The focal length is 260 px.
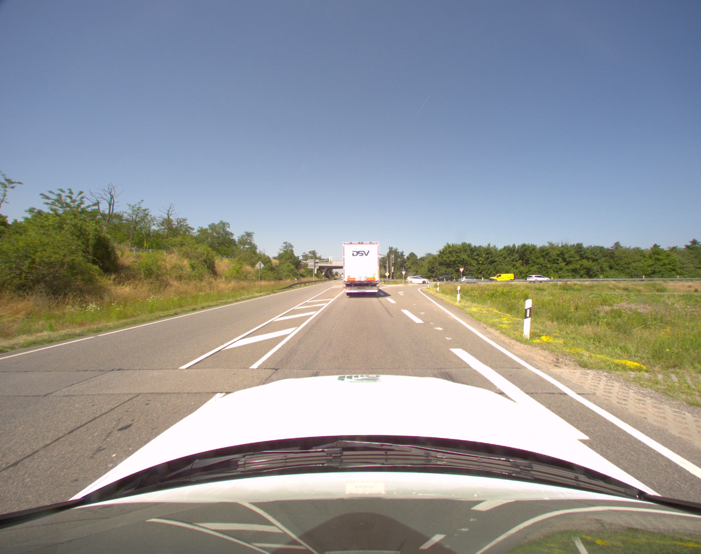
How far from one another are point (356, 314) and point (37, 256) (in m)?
13.8

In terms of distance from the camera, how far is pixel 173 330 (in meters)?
7.84

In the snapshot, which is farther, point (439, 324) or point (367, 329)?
point (439, 324)

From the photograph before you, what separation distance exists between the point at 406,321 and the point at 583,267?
81284 millimetres

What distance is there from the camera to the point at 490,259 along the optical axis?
6770 centimetres

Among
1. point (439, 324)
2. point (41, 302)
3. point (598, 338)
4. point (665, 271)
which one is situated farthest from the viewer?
point (665, 271)

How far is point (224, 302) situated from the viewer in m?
16.0

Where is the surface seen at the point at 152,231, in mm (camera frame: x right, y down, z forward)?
(-31891, -6824, 41309)

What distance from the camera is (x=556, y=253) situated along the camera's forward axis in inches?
2748

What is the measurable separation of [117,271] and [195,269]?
671 centimetres

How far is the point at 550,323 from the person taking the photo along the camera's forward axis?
28.1ft

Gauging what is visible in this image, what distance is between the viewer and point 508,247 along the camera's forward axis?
71.3m

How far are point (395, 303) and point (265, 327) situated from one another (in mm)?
8349

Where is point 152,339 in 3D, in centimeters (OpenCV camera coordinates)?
(-516, 161, 668)

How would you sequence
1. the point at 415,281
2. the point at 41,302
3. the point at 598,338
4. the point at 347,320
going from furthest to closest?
1. the point at 415,281
2. the point at 41,302
3. the point at 347,320
4. the point at 598,338

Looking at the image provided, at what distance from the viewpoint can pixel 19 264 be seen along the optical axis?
11.3 meters

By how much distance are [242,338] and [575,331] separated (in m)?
8.83

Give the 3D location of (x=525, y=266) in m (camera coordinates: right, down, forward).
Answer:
(45.12, -2.48, 69.78)

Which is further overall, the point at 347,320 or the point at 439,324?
the point at 347,320

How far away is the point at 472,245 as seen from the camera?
70.6m

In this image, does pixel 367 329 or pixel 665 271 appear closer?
pixel 367 329

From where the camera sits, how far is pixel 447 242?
71.5m

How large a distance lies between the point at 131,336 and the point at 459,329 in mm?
9086
